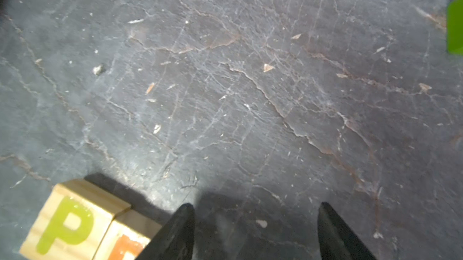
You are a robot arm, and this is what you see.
Operator: Does the light-wood letter block at 132,230 appear on the left or right relative to the tool tip?
Robot: Left.
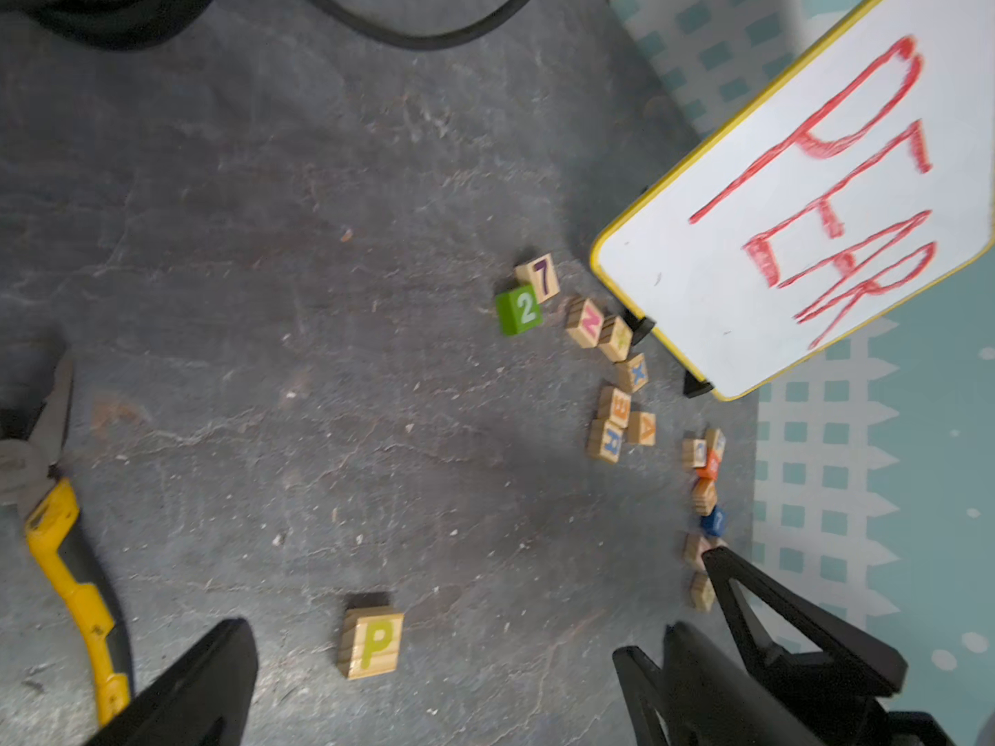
Operator: Does the block at 372,627 appear on the left or right relative to the tool tip?
Robot: Left.
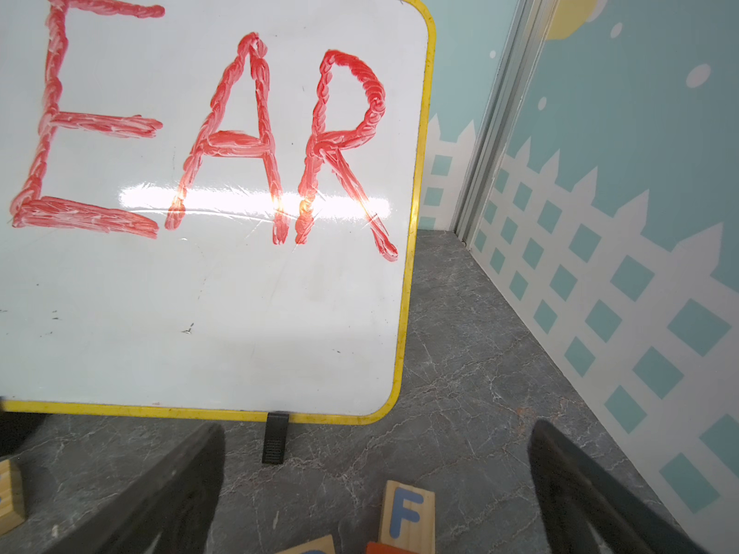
Operator: Does the whiteboard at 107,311 appear on the left or right relative to the tool tip?
Robot: Left.
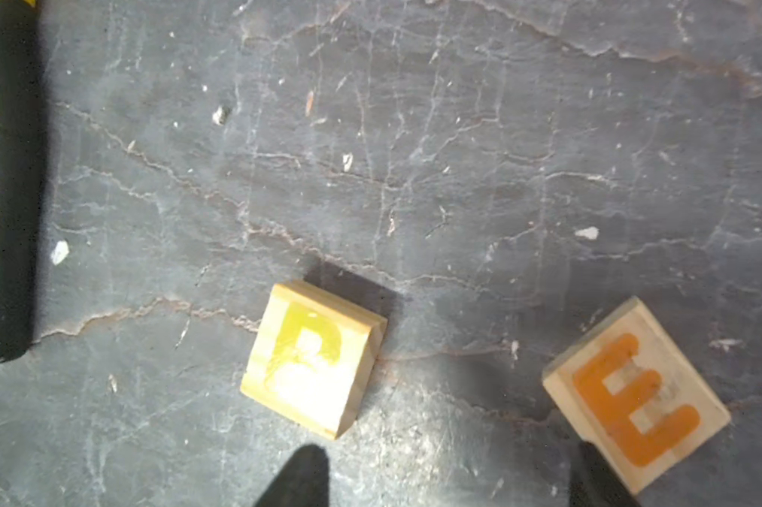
Operator: Does the block at 629,391 appear on the left or right relative to the tool tip?
Robot: Right.
